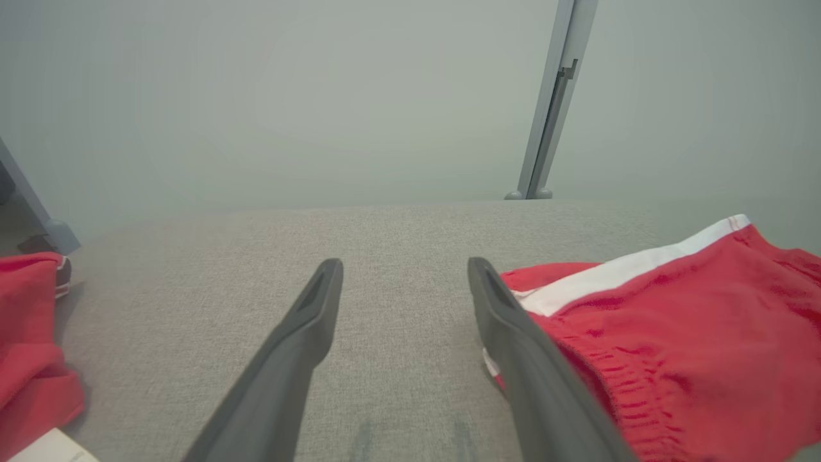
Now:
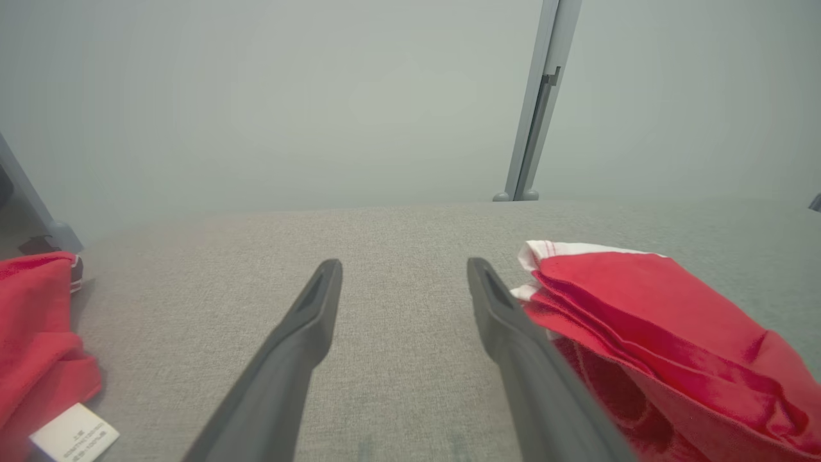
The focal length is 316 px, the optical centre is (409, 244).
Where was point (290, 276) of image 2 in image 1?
[297, 280]
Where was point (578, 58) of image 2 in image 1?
[596, 50]
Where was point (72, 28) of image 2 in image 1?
[69, 18]
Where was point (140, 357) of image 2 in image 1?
[129, 372]
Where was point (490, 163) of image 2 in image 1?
[503, 160]
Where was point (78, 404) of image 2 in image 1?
[55, 429]
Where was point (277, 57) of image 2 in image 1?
[282, 48]
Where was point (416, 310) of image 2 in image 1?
[438, 319]
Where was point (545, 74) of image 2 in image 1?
[561, 68]
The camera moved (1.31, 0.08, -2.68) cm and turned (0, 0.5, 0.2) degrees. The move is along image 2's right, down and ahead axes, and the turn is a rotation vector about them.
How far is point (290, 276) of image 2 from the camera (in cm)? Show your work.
Same point in image 1: (297, 280)
Lens distortion: small
With the camera's turn undone = (297, 280) rotated by (0, -0.5, -0.2) degrees = (294, 281)
Shift in y = 281 - 276 = 5 px, too small to triangulate
Estimated depth ≈ 28.2 cm
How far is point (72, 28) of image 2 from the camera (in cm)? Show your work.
Same point in image 1: (69, 18)
Lens distortion: too large to triangulate
Estimated depth ≈ 45.0 cm
